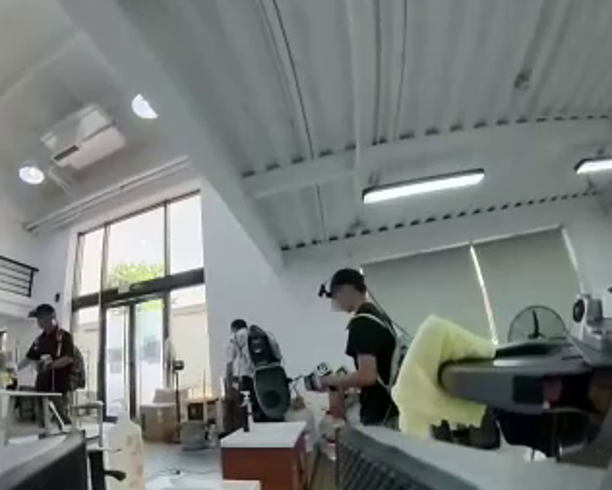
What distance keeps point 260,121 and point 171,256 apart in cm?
382.8

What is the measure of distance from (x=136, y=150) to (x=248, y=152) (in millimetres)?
4197

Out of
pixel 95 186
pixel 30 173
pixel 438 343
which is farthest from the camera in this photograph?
pixel 95 186

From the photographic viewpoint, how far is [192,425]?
303.2 cm

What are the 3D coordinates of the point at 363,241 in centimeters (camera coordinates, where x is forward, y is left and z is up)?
(467.2, -87.7, 6.6)

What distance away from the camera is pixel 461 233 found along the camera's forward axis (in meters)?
4.63

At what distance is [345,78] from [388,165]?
1147 millimetres

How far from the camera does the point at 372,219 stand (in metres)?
4.26

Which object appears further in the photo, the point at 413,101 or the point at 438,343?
the point at 413,101

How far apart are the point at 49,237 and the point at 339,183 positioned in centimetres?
663.3

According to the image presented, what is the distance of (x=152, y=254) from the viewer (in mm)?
5194

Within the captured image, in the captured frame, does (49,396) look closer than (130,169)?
Yes

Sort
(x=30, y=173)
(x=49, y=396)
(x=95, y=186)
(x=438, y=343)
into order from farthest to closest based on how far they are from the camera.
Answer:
(x=95, y=186) > (x=30, y=173) > (x=49, y=396) > (x=438, y=343)

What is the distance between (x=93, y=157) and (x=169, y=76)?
15.560ft

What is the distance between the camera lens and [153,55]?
4.202 ft

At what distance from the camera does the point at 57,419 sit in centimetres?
141.1

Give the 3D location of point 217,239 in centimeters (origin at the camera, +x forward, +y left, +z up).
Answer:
(486.0, 148.1, 12.4)

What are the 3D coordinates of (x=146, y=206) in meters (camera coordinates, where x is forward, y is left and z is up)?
(5.582, 3.299, 0.920)

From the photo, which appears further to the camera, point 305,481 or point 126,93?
point 126,93

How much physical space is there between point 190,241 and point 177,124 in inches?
151.50

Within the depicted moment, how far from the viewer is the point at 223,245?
480.7 cm

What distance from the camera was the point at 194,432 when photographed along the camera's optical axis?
9.726ft

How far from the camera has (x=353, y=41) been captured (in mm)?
1568
